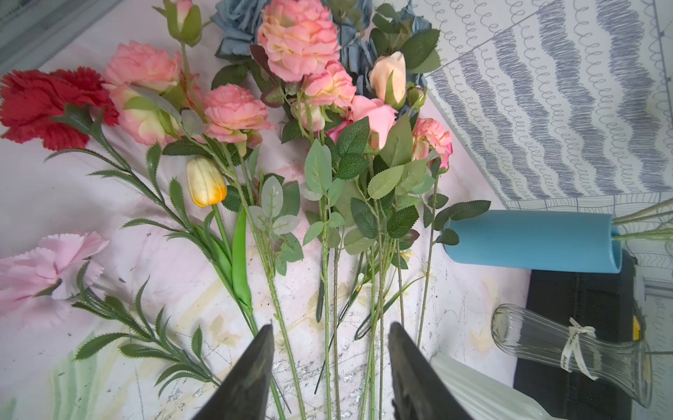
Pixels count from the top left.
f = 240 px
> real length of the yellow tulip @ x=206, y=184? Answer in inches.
Around 1.7 in long.
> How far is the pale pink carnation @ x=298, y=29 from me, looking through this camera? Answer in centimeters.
Close to 19.0 cm.
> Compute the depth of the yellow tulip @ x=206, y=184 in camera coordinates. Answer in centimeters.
21.9 cm, roughly.
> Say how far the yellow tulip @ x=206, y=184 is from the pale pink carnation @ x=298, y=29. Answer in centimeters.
Estimated: 14.8 cm.
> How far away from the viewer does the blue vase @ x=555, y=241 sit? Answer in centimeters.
Somewhere near 32.2 cm.
